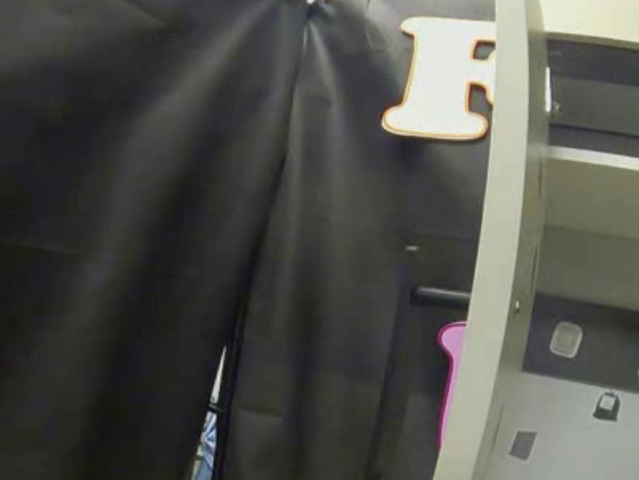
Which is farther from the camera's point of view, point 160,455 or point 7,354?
point 160,455

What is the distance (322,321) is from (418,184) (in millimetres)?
304

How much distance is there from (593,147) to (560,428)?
0.476 meters

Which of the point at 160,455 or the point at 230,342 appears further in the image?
the point at 230,342

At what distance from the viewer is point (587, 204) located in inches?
22.13

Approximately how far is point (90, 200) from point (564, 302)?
0.637 meters

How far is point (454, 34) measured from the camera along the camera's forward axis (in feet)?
2.817

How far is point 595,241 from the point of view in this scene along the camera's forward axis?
661mm

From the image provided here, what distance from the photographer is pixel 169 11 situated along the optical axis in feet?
2.154

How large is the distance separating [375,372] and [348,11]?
34.14 inches

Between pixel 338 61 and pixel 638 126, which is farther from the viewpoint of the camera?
pixel 338 61

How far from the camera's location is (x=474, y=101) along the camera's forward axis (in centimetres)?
80.4

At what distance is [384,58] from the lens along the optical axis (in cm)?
95.6

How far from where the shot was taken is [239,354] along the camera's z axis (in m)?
0.883

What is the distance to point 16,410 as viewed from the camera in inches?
18.09

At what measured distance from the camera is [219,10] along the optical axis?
0.764 m

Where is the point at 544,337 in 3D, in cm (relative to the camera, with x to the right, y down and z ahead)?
(31.6, 14.0, 65.2)

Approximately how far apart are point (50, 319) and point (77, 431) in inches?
6.49

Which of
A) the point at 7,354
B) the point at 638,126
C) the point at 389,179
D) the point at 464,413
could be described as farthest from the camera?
the point at 389,179

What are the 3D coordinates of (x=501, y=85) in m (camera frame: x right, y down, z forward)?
(0.077, -0.081, 0.206)

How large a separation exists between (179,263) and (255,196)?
234 mm

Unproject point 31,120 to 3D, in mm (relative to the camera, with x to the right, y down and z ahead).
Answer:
(-303, -166, 480)

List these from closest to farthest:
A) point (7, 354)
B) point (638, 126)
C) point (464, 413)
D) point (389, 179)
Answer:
point (464, 413), point (7, 354), point (638, 126), point (389, 179)
